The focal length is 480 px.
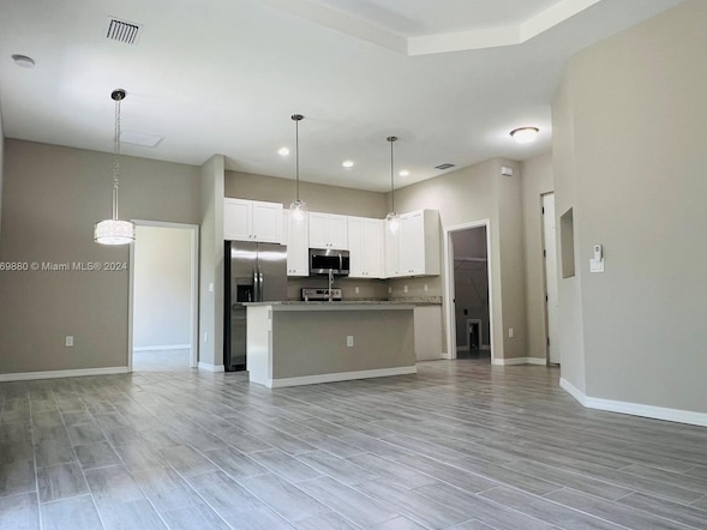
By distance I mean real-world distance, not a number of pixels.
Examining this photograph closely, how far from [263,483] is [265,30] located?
3.12m

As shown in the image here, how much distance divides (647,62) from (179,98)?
164 inches

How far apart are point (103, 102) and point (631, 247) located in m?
5.06

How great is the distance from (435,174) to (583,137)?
382 centimetres

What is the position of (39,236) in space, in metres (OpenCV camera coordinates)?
(-3.88, -0.35, 5.99)

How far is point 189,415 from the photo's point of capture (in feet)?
12.4

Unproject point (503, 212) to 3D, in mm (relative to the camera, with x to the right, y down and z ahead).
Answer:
(2161, -751, 6942)

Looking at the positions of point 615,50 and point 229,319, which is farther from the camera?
point 229,319

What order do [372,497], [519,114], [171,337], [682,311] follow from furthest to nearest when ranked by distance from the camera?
[171,337]
[519,114]
[682,311]
[372,497]

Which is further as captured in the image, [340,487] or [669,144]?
[669,144]

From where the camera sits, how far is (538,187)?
692 centimetres

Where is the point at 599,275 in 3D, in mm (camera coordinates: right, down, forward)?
(1989, 83, 3886)

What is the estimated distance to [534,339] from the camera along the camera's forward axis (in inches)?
270

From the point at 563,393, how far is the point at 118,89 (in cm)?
508

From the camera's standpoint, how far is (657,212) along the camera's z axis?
353cm

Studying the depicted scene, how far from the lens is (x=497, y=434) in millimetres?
3070

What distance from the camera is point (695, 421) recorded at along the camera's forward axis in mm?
3257

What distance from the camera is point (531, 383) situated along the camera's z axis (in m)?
5.13

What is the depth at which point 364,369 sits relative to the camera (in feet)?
18.6

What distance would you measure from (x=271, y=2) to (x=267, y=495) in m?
3.11

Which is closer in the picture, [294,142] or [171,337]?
[294,142]

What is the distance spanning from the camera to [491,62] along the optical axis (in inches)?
166

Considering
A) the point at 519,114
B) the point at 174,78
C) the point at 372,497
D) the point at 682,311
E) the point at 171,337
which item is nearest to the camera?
the point at 372,497
